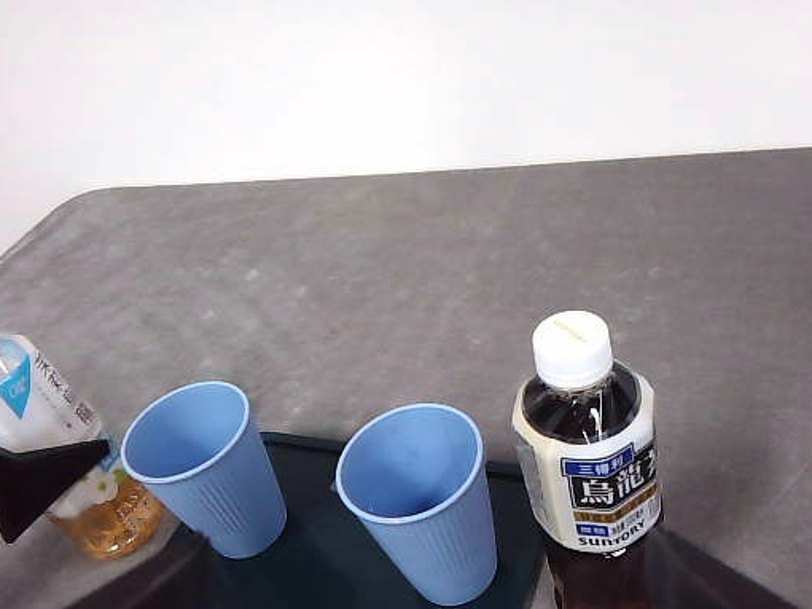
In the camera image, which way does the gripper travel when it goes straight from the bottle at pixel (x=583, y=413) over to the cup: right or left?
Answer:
Left
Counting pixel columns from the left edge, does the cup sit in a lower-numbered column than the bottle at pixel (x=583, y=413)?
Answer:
Yes
